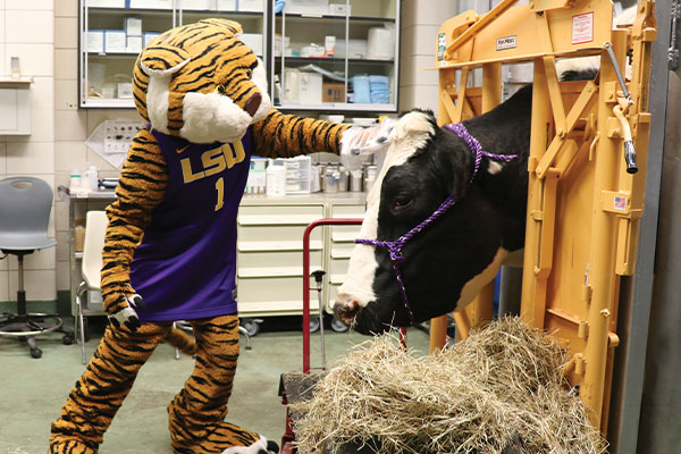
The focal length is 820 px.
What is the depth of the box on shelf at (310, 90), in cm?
596.1
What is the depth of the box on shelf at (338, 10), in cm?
591.4
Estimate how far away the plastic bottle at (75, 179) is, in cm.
555.5
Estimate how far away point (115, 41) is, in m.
5.54
